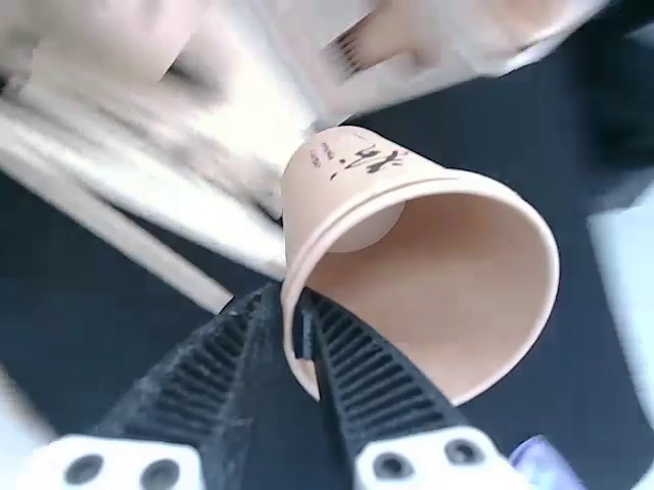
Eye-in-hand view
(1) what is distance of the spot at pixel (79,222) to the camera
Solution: 27.2 cm from the camera.
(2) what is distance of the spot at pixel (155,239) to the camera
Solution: 29.2 cm from the camera.
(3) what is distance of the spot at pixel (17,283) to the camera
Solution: 25.6 cm from the camera.
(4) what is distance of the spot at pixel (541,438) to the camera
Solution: 39.2 cm from the camera.
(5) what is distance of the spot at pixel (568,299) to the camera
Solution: 43.1 cm from the camera.
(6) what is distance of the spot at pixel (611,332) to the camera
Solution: 45.2 cm from the camera.
